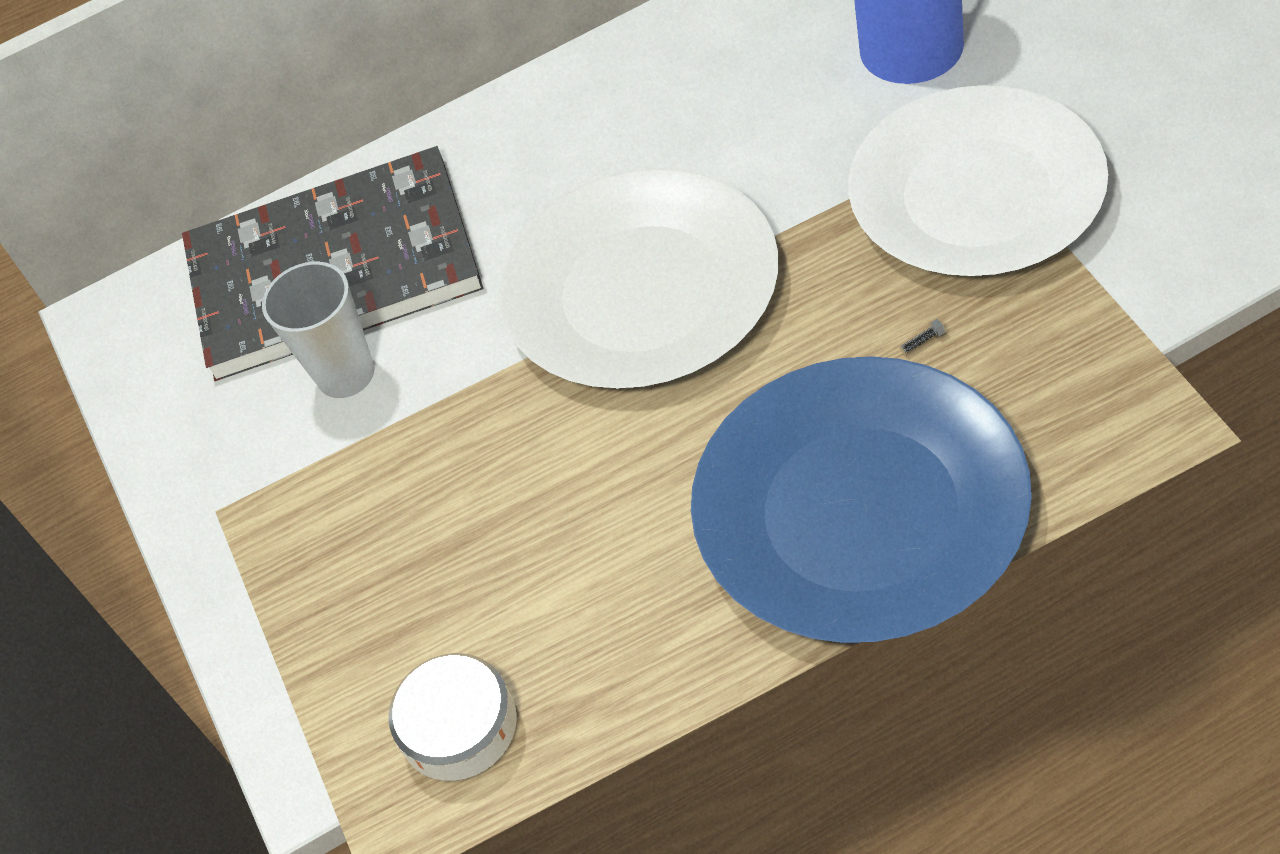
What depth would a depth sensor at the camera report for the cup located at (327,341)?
Approximately 1.38 m
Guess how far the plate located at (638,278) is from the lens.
Approximately 1.46 m
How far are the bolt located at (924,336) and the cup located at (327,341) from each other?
Approximately 0.46 m
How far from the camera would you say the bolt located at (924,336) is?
Approximately 1.36 m
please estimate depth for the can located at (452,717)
Approximately 1.22 m
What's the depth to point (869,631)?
Approximately 1.21 m
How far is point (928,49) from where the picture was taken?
Approximately 1.50 m
